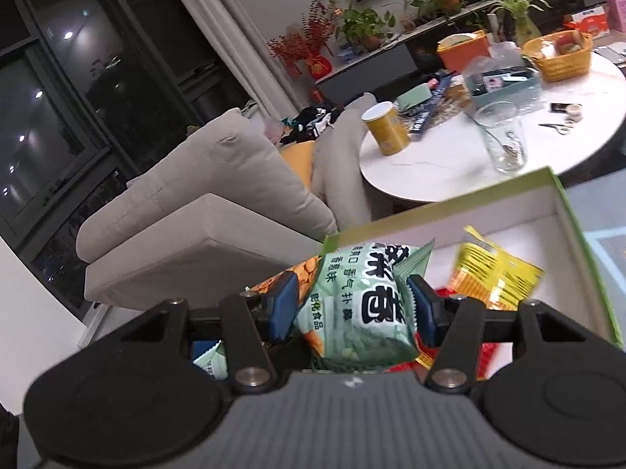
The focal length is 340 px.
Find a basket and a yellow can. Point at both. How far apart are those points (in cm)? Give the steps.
Basket: at (559, 53), depth: about 64.2 cm
Yellow can: at (387, 128), depth: about 79.1 cm
Difference across the image: about 46.0 cm
Depth difference = 79.1 - 64.2 = 14.9 cm
Distance = sqrt(difference across the image^2 + depth difference^2) = sqrt(46.0^2 + 14.9^2) = 48.4 cm
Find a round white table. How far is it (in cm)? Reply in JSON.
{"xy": [437, 169], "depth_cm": 68.1}
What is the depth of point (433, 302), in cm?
10.0
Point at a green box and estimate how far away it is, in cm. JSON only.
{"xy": [581, 244], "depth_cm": 22.1}
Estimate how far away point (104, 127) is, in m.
1.102
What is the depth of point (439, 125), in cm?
81.7
